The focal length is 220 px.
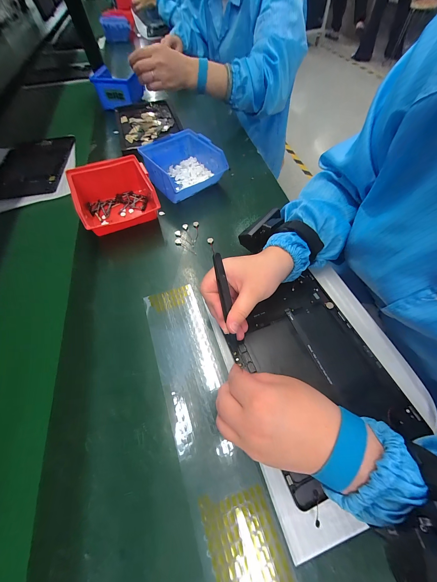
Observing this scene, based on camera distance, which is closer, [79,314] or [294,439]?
[294,439]

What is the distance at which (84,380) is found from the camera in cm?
26.2

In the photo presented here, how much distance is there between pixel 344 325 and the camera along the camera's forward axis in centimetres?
28.5

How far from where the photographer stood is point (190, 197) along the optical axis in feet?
1.446

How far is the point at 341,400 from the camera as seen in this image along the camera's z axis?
9.72 inches

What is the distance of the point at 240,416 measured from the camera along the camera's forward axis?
0.621 feet

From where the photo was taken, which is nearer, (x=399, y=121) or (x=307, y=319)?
(x=399, y=121)

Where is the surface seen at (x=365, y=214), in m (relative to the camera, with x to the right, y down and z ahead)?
(0.177, -0.092, 0.269)

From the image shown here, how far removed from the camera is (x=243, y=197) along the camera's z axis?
0.436 m

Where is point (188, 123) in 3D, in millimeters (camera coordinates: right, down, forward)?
(-78, -441, 587)

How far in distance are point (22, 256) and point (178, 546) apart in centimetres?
46.7

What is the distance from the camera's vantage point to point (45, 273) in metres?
0.420

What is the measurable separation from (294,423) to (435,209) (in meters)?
0.211

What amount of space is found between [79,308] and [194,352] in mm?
169

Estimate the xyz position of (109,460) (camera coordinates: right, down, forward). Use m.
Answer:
(-0.108, 0.169, 0.222)

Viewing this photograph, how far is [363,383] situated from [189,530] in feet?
0.734

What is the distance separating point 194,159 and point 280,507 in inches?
22.30

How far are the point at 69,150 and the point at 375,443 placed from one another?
0.762 meters

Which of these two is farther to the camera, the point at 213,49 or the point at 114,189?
the point at 213,49

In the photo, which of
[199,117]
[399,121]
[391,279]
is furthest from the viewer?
[199,117]

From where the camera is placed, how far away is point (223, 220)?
40.6 cm

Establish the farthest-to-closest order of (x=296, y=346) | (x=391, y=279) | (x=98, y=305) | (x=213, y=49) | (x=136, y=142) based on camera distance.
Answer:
(x=213, y=49) > (x=136, y=142) > (x=98, y=305) > (x=296, y=346) > (x=391, y=279)

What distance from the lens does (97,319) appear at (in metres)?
0.302
